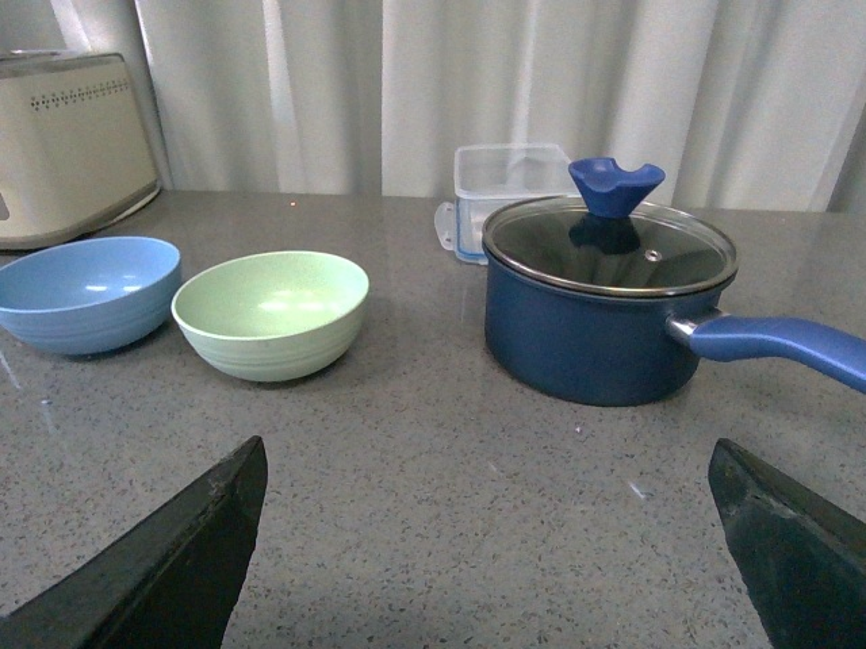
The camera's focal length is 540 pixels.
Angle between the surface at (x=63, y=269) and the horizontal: 64 deg
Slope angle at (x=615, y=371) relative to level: 85 deg
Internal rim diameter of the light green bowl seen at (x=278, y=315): 4.9 in
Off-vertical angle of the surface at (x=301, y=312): 50 deg
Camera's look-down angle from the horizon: 30 deg
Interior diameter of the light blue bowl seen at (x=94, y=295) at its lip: 5.4 in
